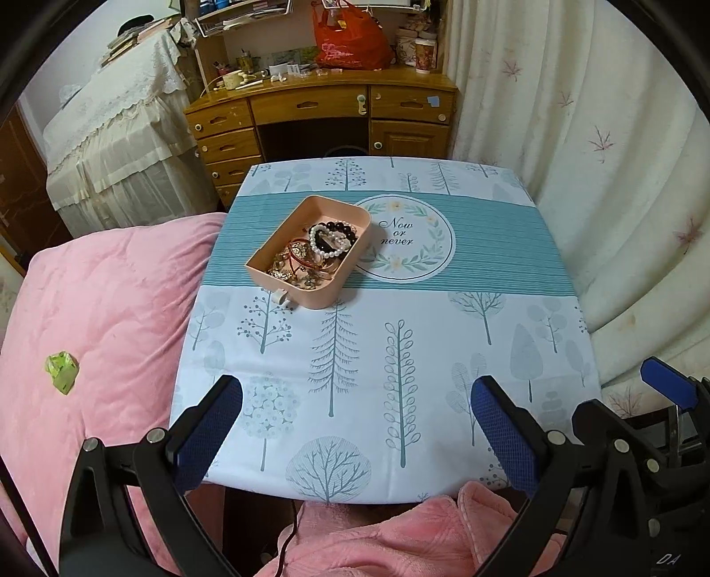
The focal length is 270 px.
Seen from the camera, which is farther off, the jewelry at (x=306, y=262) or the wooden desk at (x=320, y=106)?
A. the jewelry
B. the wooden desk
B
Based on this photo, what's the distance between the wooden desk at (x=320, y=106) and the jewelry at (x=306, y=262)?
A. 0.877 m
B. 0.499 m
A
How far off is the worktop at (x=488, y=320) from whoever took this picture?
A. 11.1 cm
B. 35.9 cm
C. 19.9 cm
B
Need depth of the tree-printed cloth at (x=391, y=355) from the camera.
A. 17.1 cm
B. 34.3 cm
B
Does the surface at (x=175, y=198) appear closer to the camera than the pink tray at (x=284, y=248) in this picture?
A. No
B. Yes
A
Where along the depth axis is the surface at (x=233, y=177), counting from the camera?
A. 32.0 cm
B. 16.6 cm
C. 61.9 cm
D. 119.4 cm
D
